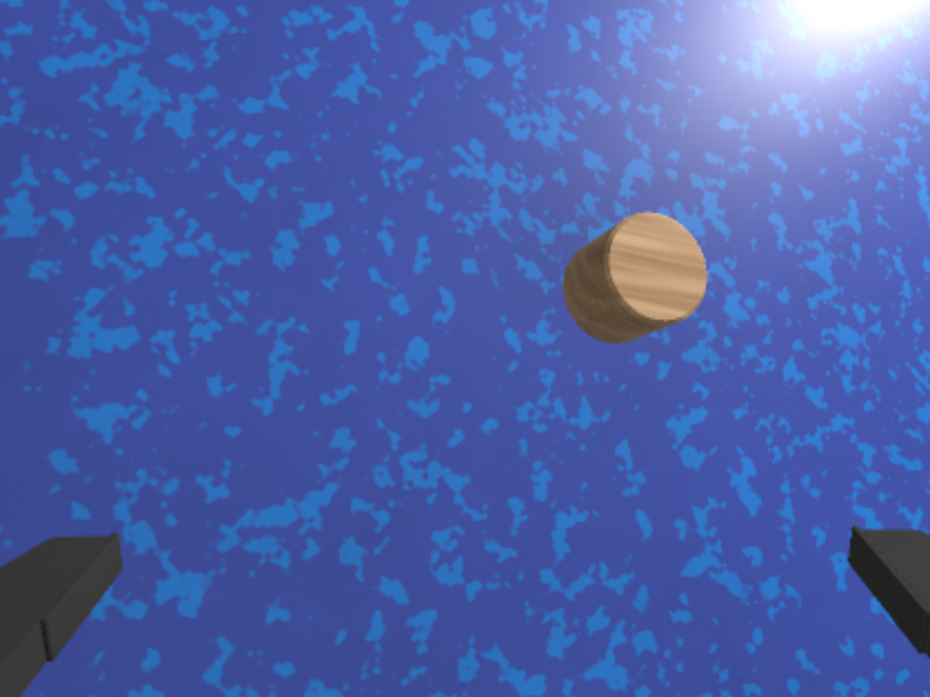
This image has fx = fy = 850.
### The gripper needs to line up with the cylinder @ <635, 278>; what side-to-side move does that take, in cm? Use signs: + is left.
-4.1

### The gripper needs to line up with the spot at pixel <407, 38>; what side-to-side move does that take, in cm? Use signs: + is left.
2.3

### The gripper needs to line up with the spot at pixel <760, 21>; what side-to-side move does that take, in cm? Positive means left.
-9.9

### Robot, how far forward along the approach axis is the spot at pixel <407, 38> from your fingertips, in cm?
16.0

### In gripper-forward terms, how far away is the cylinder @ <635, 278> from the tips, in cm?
11.6

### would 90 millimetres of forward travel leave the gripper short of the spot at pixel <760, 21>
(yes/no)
yes

